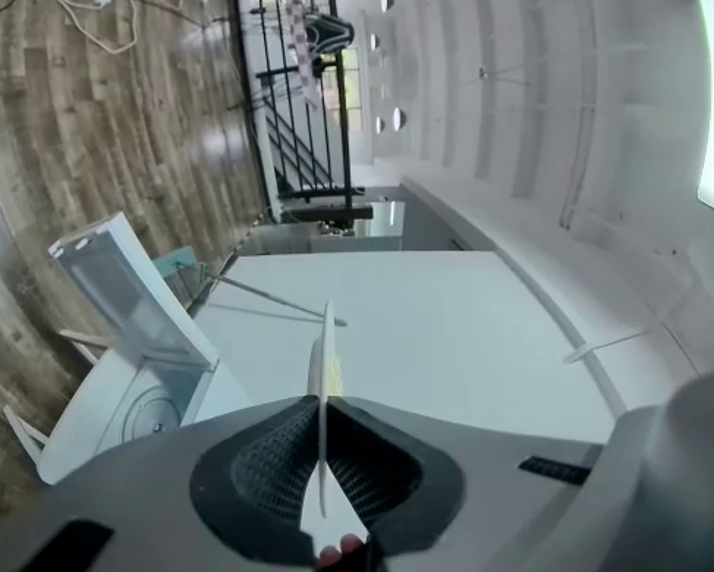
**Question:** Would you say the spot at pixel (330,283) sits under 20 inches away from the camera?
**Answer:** no

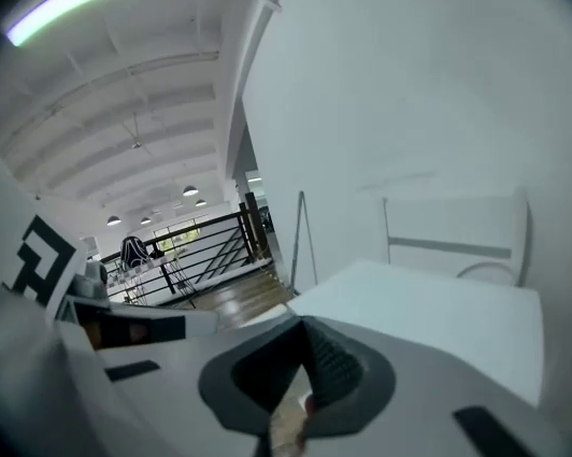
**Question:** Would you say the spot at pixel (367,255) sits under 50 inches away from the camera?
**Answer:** yes

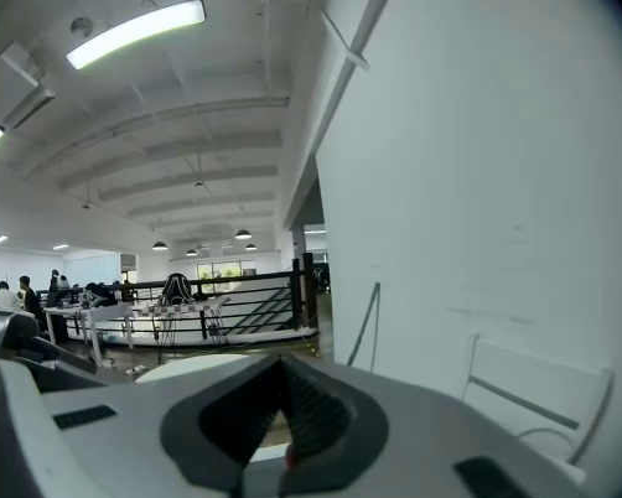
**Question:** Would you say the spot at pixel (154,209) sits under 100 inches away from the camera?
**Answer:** no

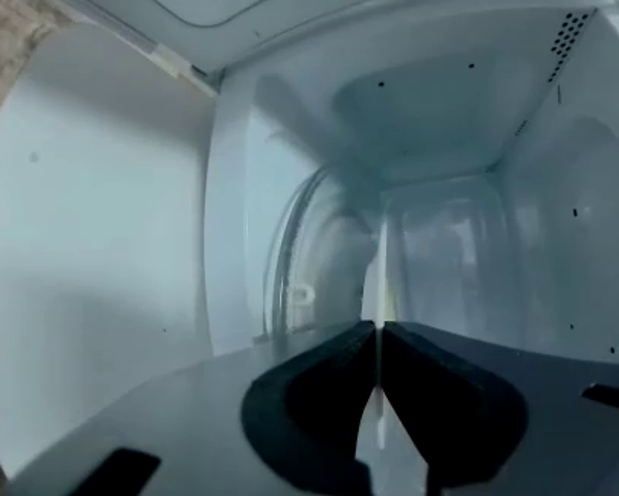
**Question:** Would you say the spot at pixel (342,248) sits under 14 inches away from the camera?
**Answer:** yes

